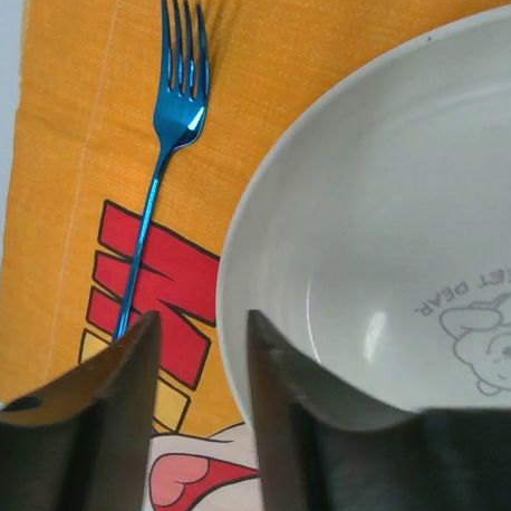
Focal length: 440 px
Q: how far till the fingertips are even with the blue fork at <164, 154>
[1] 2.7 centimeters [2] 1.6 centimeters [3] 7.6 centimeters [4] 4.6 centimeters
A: 3
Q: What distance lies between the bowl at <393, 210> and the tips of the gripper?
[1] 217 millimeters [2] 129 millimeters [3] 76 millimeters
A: 3
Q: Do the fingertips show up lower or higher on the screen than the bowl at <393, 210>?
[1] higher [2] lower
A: 2
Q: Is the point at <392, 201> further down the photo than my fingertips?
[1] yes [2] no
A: 2
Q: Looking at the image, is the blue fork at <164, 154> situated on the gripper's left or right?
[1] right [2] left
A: 2
